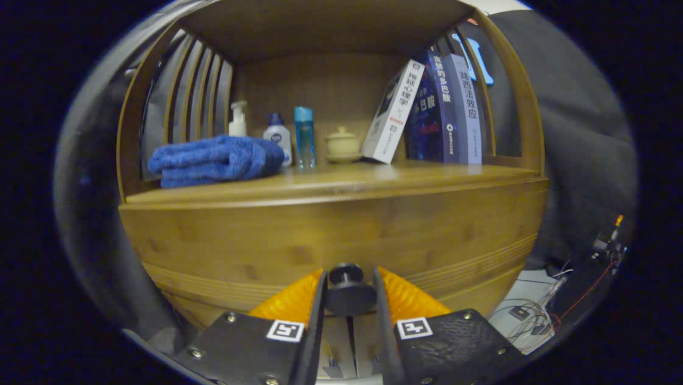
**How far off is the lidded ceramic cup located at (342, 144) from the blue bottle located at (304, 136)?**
8.8 centimeters

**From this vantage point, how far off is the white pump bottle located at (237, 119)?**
38.7 centimeters

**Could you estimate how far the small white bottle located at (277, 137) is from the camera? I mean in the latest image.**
40.7 centimeters

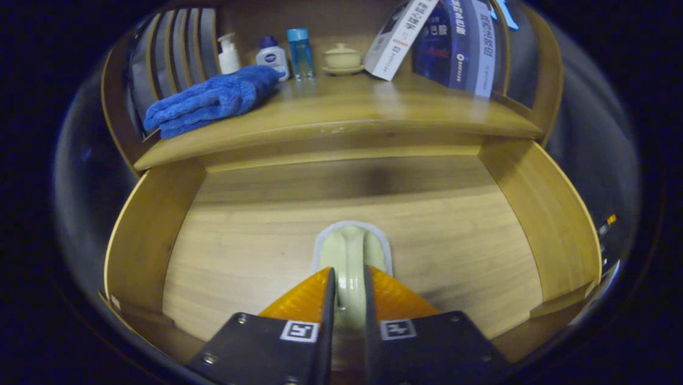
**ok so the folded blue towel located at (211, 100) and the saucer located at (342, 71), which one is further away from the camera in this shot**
the saucer

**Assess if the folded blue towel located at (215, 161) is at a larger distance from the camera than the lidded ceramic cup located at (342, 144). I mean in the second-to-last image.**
no

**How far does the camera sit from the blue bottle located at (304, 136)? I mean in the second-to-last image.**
40.1 centimeters

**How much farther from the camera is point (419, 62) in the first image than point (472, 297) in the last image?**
16.4 centimeters

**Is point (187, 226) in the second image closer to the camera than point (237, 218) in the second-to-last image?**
no

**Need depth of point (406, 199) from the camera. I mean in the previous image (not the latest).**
13.7 centimeters

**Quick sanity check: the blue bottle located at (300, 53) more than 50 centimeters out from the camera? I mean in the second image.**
no

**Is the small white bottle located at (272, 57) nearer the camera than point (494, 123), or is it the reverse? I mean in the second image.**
point (494, 123)

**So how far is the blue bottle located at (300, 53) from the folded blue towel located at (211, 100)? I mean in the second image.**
23.6 centimeters

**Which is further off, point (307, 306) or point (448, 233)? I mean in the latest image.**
point (448, 233)

